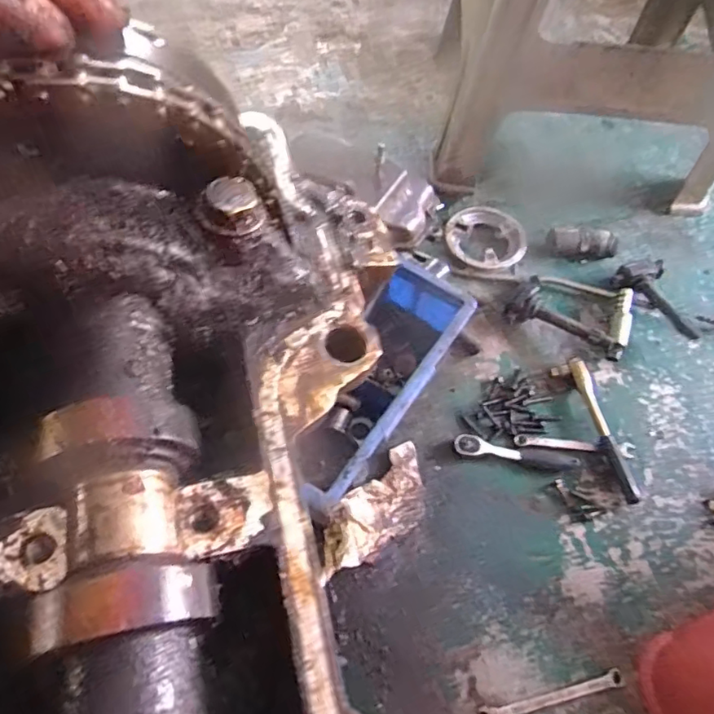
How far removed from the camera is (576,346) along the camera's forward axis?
739 mm

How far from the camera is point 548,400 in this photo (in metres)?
0.698

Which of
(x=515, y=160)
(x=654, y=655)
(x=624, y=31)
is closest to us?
(x=654, y=655)

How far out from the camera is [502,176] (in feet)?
2.958

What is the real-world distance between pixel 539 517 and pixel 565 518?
2.8 cm

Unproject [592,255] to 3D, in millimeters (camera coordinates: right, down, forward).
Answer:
(354, -152, 820)

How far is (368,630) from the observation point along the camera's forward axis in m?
0.571

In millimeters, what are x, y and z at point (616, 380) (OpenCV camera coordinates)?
(342, 31, 720)

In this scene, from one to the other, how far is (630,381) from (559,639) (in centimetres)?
33.5

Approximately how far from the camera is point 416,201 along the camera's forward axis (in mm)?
679

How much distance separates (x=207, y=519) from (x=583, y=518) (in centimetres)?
60.9

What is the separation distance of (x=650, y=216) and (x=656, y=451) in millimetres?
393

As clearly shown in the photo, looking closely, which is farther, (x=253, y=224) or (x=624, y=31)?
(x=624, y=31)

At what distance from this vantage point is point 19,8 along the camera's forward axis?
0.107m

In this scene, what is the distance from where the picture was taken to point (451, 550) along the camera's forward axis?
621 millimetres

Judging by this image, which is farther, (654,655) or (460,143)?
(460,143)

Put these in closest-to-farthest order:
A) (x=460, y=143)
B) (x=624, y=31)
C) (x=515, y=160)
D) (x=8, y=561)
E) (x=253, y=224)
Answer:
1. (x=8, y=561)
2. (x=253, y=224)
3. (x=624, y=31)
4. (x=460, y=143)
5. (x=515, y=160)

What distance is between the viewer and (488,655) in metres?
0.563

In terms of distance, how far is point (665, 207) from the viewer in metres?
0.859

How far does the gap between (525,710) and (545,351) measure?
418 millimetres

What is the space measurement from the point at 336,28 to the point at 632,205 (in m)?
0.690

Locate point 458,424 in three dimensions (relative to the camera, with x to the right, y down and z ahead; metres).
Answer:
(0.130, 0.086, 0.700)

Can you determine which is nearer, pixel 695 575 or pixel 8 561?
pixel 8 561
